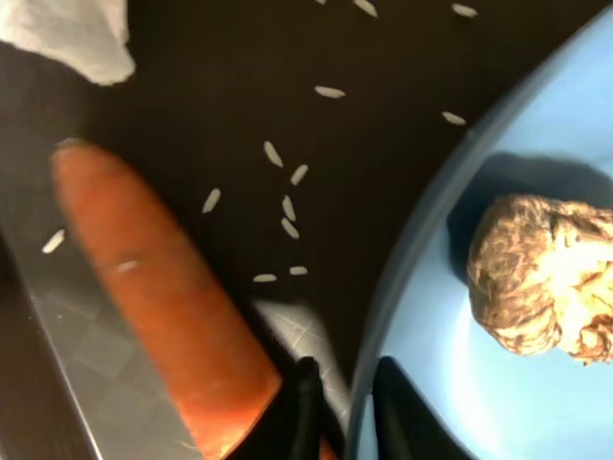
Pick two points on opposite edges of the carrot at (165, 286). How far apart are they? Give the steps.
Real span ≈ 2.1 cm
Endpoints: (122, 312), (204, 264)
Apparent span = √((204 − 122)² + (312 − 264)²) = 95 px
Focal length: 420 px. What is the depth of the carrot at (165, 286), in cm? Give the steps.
Distance = focal length × real span / apparent span = 420 × 2.1 / 95 = 9.3 cm
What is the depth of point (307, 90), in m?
0.10
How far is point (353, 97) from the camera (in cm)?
10.4
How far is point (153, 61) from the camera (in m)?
0.10
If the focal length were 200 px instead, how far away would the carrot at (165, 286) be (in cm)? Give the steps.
Distance = focal length × real span / apparent span = 200 × 2.1 / 95 = 4.4 cm
